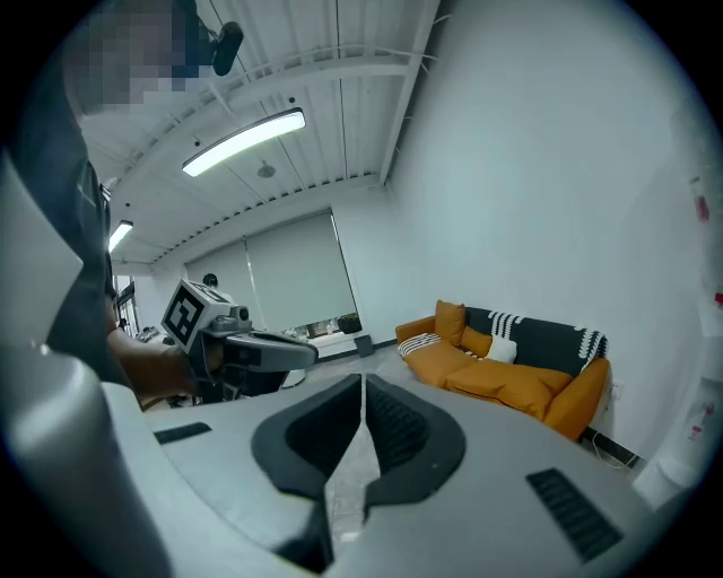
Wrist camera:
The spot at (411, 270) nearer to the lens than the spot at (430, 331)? No
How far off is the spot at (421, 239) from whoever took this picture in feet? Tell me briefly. About 7.0 feet.
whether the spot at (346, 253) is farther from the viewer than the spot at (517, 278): Yes
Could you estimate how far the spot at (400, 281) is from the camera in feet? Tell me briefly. Maybe 9.0 feet.
